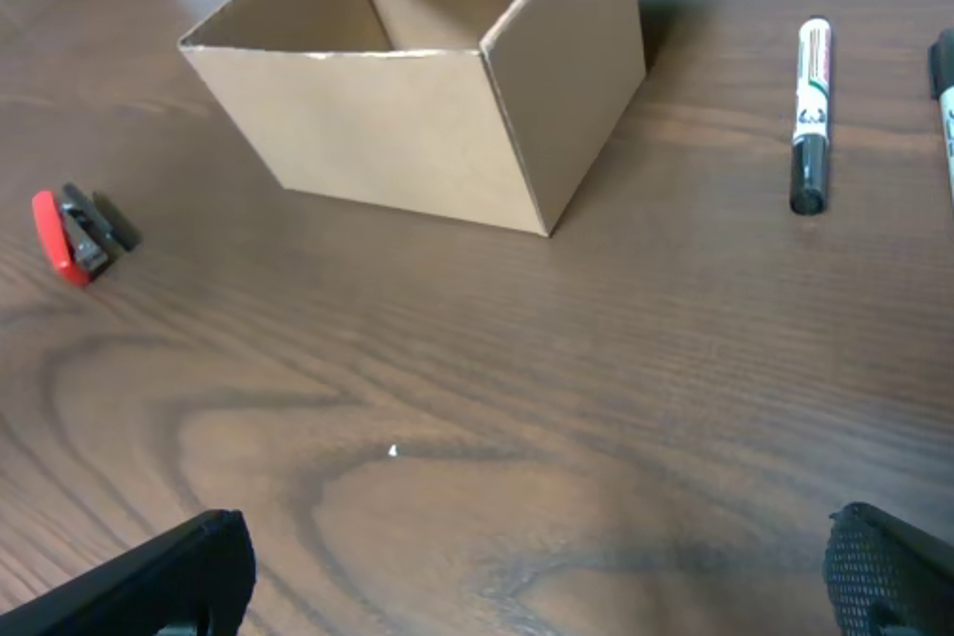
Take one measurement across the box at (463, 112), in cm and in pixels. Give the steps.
Physical span ≈ 21.3 cm
Edge pixels: (228, 112), (621, 112)
Span in the image = 621 − 228 = 393 px
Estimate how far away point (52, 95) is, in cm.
60.1
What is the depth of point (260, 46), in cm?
34.4
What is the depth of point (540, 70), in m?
0.26
